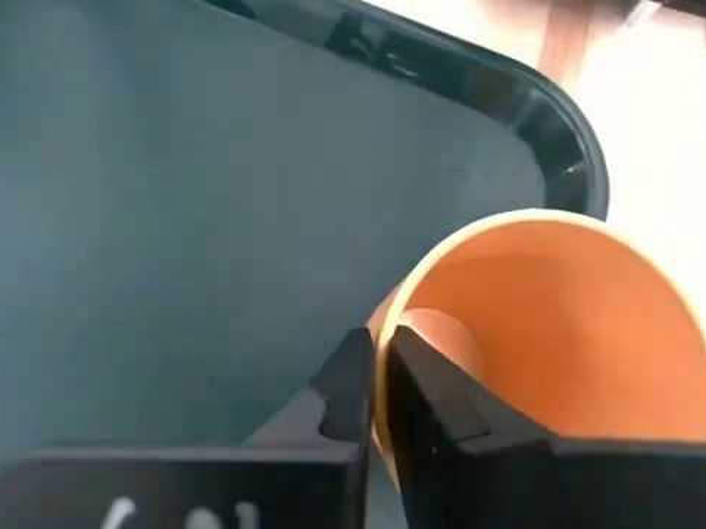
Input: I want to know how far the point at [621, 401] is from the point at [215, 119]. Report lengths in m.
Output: roughly 0.209 metres
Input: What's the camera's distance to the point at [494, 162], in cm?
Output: Roughly 24.4 centimetres.
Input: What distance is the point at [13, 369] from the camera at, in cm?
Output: About 19.2 centimetres from the camera.
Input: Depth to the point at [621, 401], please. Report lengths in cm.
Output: About 13.1 centimetres from the camera.
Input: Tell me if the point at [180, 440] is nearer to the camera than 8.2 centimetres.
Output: nope
